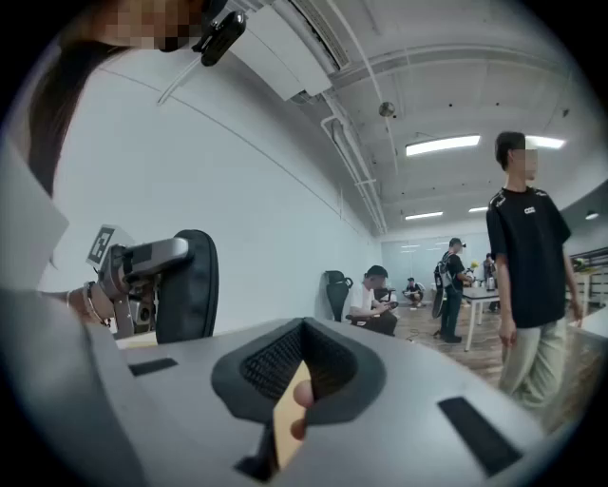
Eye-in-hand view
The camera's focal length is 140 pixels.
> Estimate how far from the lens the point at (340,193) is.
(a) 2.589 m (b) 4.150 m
a
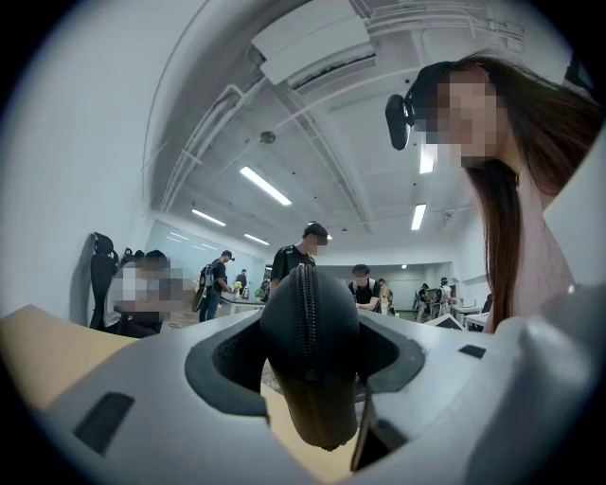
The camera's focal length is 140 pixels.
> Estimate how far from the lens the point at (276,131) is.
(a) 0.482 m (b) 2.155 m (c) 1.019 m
b
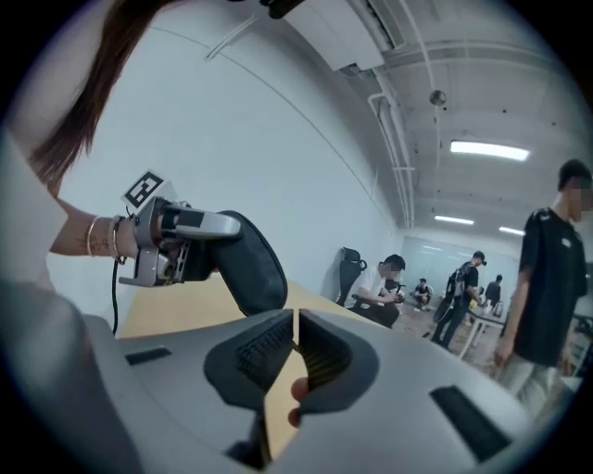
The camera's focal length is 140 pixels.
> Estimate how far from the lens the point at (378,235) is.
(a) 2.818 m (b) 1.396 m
a
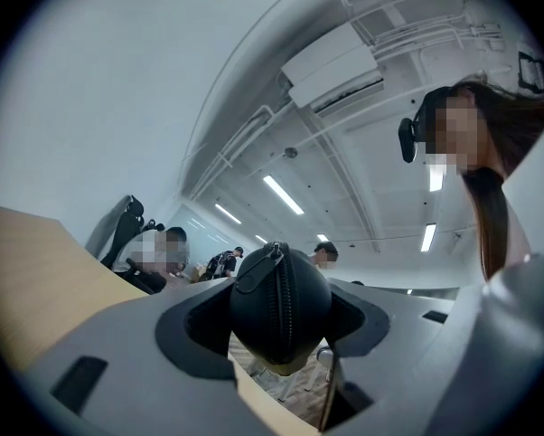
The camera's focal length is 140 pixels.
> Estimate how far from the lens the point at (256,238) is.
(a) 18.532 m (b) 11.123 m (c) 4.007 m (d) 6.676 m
d
